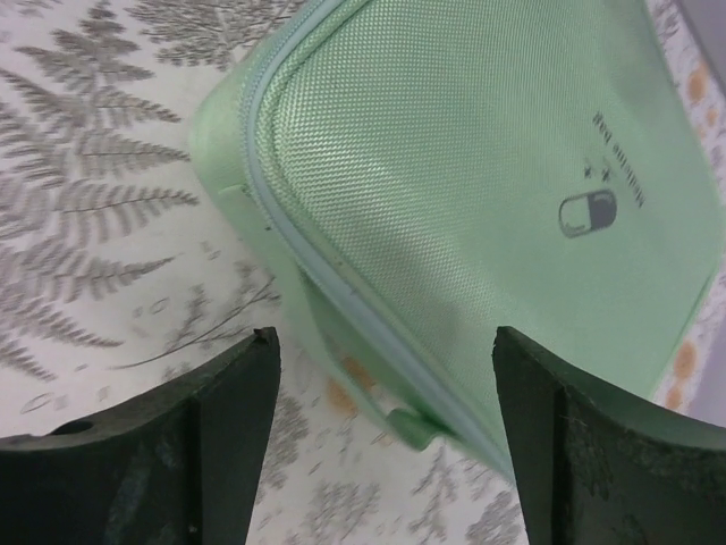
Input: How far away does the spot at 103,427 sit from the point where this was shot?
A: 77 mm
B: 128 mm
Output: A
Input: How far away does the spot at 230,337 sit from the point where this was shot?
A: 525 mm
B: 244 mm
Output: B
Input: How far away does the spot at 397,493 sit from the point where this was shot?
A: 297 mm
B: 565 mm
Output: A
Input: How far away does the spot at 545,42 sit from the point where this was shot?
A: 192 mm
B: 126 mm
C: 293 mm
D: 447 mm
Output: A
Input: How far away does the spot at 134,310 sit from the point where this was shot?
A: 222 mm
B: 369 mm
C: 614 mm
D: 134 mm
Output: A
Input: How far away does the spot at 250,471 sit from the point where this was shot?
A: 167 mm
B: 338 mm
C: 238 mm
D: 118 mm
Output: D
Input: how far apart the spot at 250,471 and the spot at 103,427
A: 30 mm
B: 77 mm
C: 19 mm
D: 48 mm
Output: D
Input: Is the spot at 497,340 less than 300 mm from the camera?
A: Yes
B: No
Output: A
